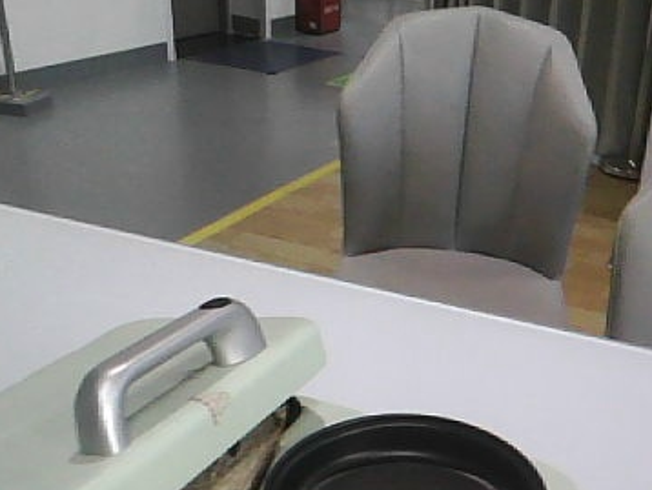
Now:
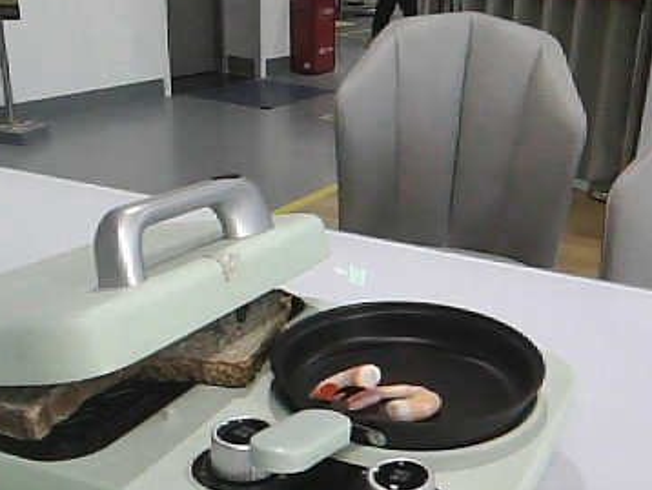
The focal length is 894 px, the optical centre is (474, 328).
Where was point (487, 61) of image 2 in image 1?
[494, 61]
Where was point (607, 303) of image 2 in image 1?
[613, 370]
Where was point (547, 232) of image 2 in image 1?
[557, 239]
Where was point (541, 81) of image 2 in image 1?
[550, 82]
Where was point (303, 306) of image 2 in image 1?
[300, 411]
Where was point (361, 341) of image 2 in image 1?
[360, 457]
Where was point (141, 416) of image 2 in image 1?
out of view
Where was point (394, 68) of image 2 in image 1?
[398, 68]
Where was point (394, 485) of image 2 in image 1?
out of view
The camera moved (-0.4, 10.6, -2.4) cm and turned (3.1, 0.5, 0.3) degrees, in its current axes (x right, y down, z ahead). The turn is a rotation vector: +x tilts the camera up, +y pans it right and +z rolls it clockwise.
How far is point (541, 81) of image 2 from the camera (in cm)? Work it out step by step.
Match in image 1: (550, 82)
Lens distortion: small
Without the rotation = (550, 82) rotated by (-3.1, -0.5, -0.3) degrees = (540, 133)
Parallax in y = 133 - 81 = 52 px
Pixels from centre = 133 - 328 = -195 px
Depth = (focal length * move down - pixels from centre * move ahead) / parallax = (894 * 10.6 - (-195) * (-2.4)) / 52 = (9476.4 - 468) / 52 = 9008.4 / 52 = 173.2 cm
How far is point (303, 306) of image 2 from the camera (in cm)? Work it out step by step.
Match in image 1: (300, 411)
Lens distortion: small
Without the rotation = (300, 411) rotated by (-3.1, -0.5, -0.3) degrees = (291, 461)
Parallax in y = 461 - 306 = 155 px
Pixels from centre = 461 - 328 = 133 px
Depth = (focal length * move down - pixels from centre * move ahead) / parallax = (894 * 10.6 - 133 * (-2.4)) / 155 = (9476.4 - (-319.2)) / 155 = 9795.6 / 155 = 63.2 cm
